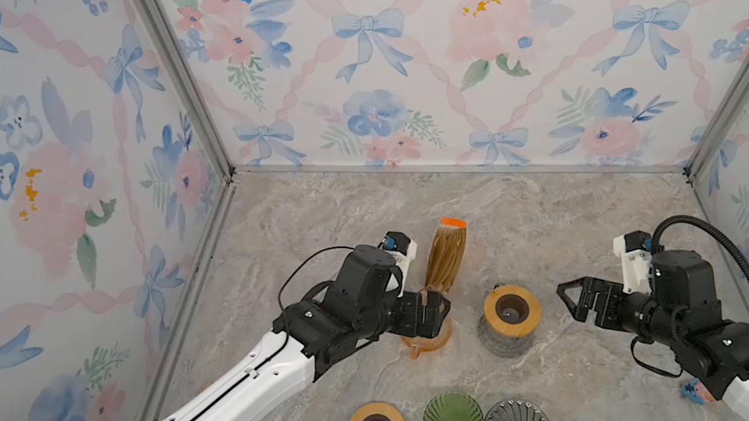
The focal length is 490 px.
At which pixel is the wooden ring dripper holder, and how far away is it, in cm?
(524, 327), 84.7 cm
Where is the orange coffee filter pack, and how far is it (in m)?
(445, 266), 0.982 m
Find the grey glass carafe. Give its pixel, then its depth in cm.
(513, 309), 89.6 cm
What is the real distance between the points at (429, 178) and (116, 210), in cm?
67.0
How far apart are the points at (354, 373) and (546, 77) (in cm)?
74.3
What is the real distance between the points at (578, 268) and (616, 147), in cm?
37.2
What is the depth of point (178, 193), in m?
1.067
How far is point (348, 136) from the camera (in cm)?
121.8
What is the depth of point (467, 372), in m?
0.911
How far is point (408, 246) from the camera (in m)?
0.739
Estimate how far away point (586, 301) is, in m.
0.698
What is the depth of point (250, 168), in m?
1.269
